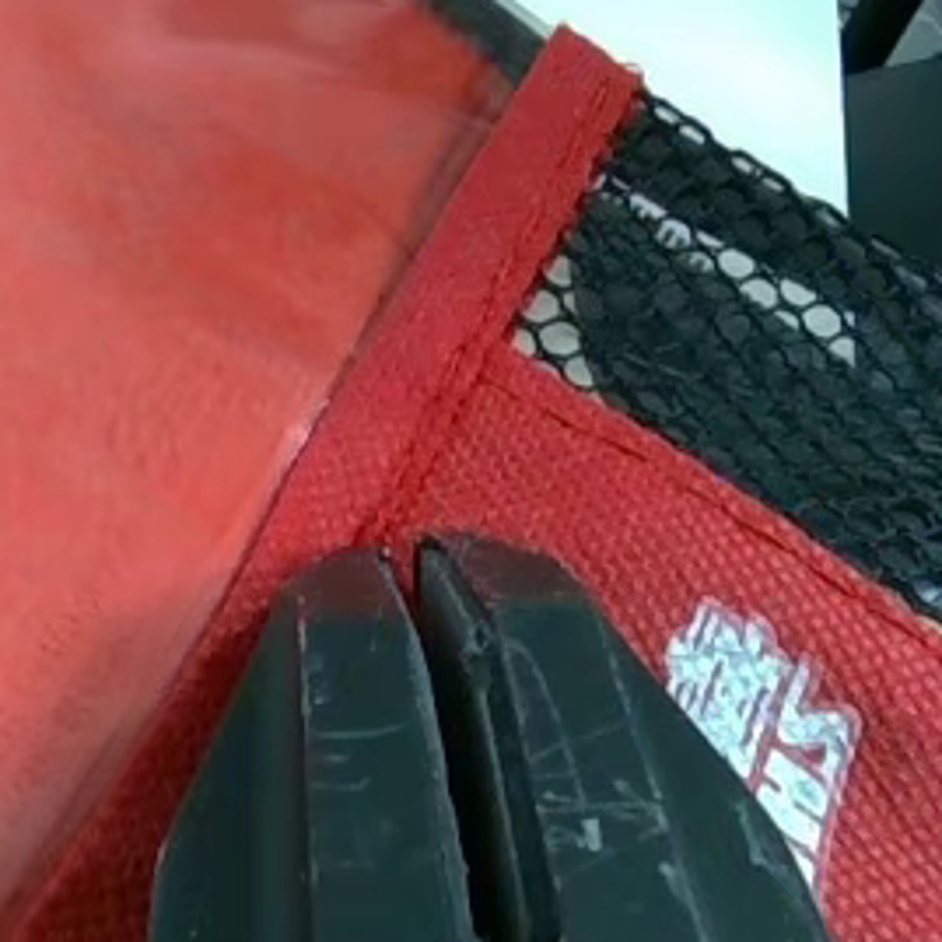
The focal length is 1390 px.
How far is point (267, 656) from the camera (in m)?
0.08
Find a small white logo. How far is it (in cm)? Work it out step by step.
Pixel: (765, 726)
Edges: (694, 609), (836, 805)
Size in the image = sqrt((836 - 694)^2 + (805 - 609)^2) = 242 px
Real size ≈ 1.8 cm
Depth = focal length * real size / size in the image = 1390 * 1.8 / 242 = 10.3 cm
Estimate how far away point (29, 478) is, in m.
0.11
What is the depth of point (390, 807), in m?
0.07
